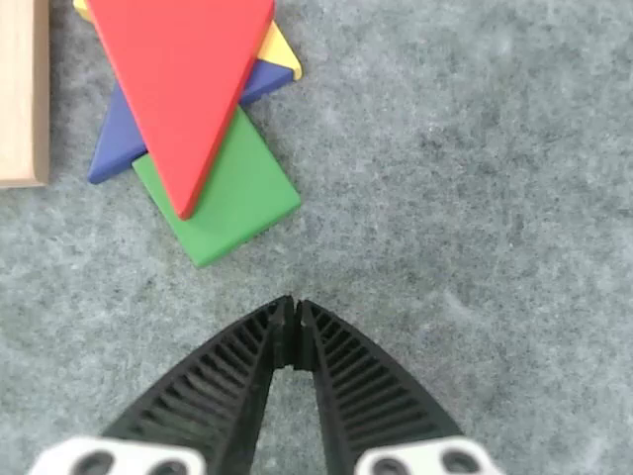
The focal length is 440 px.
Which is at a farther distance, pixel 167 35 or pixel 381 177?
pixel 381 177

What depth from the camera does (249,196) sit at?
130mm

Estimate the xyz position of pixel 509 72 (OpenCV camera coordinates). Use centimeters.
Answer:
(6.2, -5.6, 15.2)

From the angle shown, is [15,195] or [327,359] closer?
[327,359]

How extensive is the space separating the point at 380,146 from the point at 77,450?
11.3cm

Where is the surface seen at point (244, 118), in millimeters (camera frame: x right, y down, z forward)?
(-24, -35, 132)

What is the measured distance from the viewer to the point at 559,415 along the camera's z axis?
0.143m

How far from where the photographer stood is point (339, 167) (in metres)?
0.143

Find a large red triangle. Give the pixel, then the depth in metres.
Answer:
[182,80], 0.123 metres

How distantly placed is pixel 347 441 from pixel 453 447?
0.060 ft

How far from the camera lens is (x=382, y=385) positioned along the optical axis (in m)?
0.095

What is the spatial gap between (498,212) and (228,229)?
0.087 meters

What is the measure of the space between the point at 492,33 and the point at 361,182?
0.069 metres

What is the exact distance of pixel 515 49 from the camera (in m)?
0.153

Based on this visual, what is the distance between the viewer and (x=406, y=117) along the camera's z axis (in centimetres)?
14.7

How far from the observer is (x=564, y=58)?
154 millimetres

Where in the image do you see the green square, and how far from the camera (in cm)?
[232, 197], 13.0 cm

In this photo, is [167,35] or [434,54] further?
[434,54]

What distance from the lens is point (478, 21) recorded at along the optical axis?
152mm
